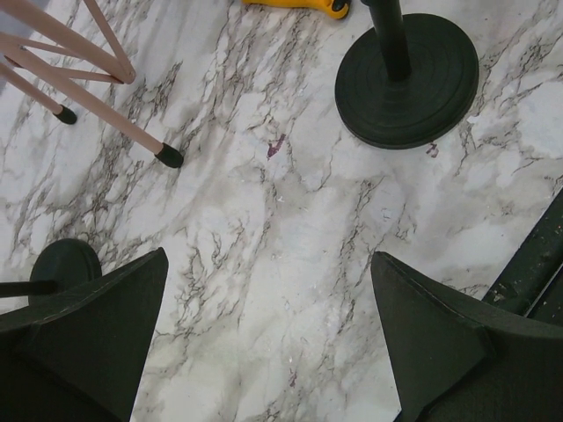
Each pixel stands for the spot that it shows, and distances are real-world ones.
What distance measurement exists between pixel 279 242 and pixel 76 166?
0.311 m

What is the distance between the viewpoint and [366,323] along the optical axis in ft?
0.874

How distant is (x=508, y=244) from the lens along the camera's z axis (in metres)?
0.235

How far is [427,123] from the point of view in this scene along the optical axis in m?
0.258

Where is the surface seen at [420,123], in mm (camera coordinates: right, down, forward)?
(103, -69, 260)

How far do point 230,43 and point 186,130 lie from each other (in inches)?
4.07

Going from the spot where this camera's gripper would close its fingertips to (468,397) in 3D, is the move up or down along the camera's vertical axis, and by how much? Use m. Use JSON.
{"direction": "down", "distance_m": 0.020}

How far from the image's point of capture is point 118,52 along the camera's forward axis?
14.53 inches

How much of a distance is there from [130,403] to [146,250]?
27.6 centimetres

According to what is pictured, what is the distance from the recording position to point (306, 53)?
32.5 cm

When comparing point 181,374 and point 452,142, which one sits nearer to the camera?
point 452,142

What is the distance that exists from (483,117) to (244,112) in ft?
0.693

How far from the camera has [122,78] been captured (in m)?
0.386

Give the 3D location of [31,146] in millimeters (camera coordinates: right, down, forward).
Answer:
(-368, -100, 495)

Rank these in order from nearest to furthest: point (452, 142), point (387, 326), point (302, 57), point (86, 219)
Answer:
point (387, 326)
point (452, 142)
point (302, 57)
point (86, 219)

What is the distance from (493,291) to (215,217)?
0.241 m

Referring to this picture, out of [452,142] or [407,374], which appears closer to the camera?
[407,374]

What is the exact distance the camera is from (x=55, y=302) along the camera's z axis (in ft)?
0.289

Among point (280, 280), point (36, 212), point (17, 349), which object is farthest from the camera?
point (36, 212)

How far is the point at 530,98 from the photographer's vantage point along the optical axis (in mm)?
243

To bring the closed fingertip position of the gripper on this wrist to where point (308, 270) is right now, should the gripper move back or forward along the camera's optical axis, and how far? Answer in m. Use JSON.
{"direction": "forward", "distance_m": 0.143}

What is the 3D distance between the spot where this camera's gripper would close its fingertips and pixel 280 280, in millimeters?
157

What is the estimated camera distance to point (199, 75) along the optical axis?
14.87 inches

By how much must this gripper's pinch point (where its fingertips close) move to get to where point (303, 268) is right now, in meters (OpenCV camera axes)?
(0.023, 0.027, 0.145)

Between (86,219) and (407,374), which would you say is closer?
(407,374)

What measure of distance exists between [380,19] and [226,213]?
0.207 metres

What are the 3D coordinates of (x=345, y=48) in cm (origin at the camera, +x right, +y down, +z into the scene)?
(5.5, -15.0, 30.9)
